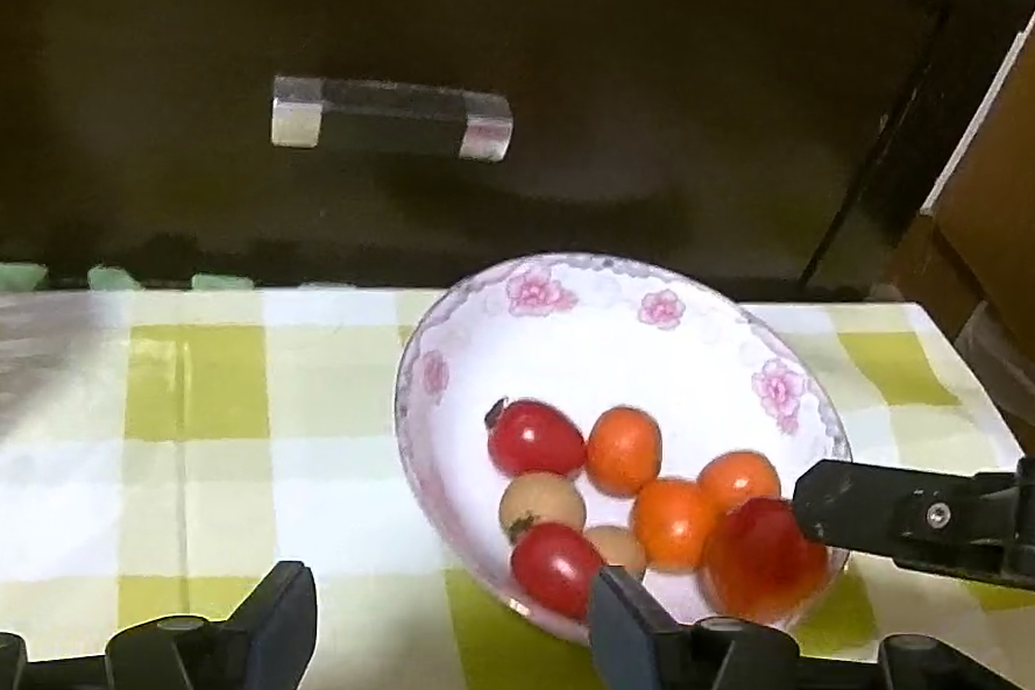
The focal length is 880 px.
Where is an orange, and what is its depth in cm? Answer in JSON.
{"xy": [676, 513], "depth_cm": 28.7}
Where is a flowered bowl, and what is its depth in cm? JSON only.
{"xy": [586, 335], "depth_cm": 36.4}
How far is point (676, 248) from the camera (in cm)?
39.5
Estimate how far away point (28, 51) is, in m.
0.276
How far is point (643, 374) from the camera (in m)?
0.361
